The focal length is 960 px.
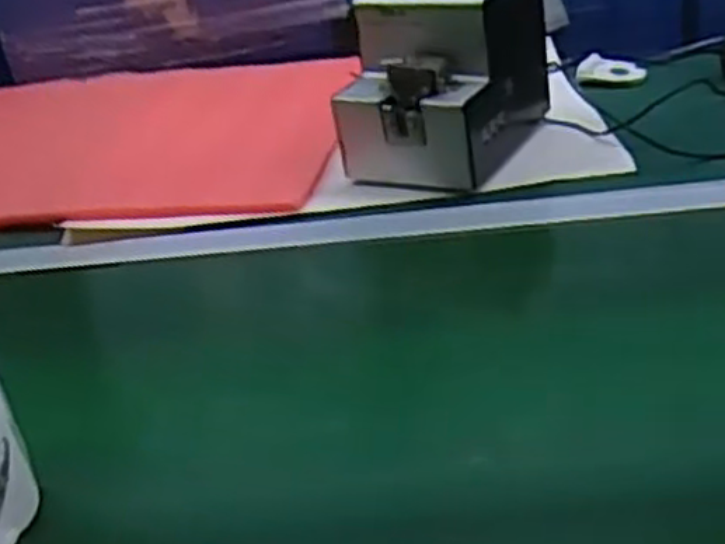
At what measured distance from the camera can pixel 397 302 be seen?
1.336 metres

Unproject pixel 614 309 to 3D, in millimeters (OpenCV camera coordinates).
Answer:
(345, 51, 1287)

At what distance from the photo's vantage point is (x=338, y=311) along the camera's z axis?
4.395ft

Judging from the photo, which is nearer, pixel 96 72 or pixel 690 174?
pixel 690 174

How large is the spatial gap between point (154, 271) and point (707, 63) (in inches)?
28.21

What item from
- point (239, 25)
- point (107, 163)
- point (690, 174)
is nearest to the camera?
point (690, 174)

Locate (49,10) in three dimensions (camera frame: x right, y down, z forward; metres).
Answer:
(-0.359, -0.303, 1.183)

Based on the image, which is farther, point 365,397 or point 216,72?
point 365,397

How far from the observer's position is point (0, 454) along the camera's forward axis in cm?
48.5

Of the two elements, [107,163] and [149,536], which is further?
[149,536]

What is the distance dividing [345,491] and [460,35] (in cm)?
77.8

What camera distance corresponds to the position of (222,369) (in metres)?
1.337

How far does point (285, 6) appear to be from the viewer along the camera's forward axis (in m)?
1.164

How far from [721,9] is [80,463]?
99.2 centimetres

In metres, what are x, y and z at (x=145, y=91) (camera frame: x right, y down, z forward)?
(-0.255, -0.213, 1.194)

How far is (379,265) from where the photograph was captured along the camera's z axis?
1329 mm

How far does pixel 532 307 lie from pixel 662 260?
18.8 cm

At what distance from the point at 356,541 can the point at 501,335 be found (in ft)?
1.187

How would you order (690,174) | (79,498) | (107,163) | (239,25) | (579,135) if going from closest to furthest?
(690,174) < (579,135) < (107,163) < (239,25) < (79,498)

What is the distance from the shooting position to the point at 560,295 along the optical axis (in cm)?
129.6

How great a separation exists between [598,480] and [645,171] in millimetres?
644

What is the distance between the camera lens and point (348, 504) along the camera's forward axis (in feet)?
4.530

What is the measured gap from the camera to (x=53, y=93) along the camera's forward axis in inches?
47.58
